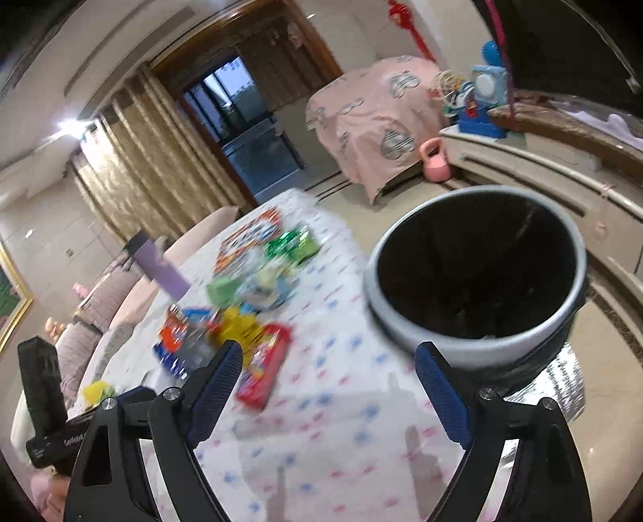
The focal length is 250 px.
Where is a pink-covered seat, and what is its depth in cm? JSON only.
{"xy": [374, 116], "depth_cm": 124.3}
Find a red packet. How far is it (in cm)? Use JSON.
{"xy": [265, 369], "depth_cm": 21.3}
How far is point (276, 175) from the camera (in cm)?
354.6
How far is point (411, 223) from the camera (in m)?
0.263
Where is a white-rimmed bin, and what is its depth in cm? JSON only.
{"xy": [478, 273], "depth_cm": 27.3}
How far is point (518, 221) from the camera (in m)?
0.203
